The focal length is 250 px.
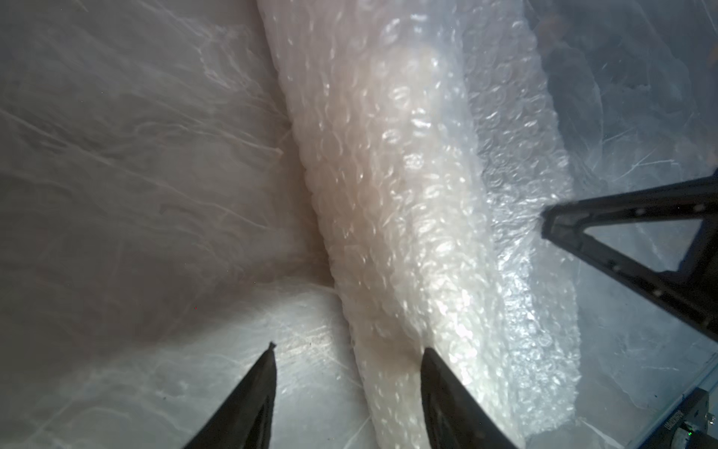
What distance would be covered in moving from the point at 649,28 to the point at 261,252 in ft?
1.347

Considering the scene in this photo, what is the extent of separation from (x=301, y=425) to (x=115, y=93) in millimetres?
168

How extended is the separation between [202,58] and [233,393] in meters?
0.123

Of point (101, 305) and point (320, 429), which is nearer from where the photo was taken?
point (101, 305)

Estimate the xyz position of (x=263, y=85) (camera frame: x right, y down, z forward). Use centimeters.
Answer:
(-4.3, -6.0, 11.9)

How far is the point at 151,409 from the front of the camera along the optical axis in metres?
0.109

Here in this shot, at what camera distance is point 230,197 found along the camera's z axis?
0.381 ft

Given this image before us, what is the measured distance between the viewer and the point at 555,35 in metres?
0.195

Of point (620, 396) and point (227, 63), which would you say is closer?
point (227, 63)

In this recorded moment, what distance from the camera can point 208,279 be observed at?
115mm

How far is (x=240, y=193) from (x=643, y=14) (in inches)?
15.68

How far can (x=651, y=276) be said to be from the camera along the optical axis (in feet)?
0.379

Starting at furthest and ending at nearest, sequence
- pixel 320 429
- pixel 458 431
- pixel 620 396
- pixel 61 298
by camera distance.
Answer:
pixel 620 396, pixel 320 429, pixel 61 298, pixel 458 431

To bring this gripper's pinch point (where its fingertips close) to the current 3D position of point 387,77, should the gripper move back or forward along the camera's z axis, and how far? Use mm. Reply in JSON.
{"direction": "back", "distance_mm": 21}

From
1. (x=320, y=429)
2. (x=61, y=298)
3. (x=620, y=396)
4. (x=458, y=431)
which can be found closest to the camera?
(x=458, y=431)

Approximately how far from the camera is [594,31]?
0.705ft

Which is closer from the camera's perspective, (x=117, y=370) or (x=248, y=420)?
(x=248, y=420)

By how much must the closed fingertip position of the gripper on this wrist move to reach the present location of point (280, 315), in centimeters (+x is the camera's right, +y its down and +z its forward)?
(-3.7, -0.6, 3.2)

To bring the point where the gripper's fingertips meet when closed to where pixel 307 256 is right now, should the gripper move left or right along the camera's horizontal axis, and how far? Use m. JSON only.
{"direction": "left", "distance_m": 0.024}

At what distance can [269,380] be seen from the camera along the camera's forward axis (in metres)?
0.085

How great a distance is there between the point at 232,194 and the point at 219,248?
2.4 cm

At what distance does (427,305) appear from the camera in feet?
0.290

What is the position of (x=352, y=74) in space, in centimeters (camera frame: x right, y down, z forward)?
(0.0, -4.0, 7.4)

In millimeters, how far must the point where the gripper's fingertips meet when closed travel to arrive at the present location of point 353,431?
83

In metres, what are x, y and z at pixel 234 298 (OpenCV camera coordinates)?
(-0.057, 0.034, 0.119)

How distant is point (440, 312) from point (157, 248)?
0.117 m

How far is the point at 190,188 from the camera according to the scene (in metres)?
0.110
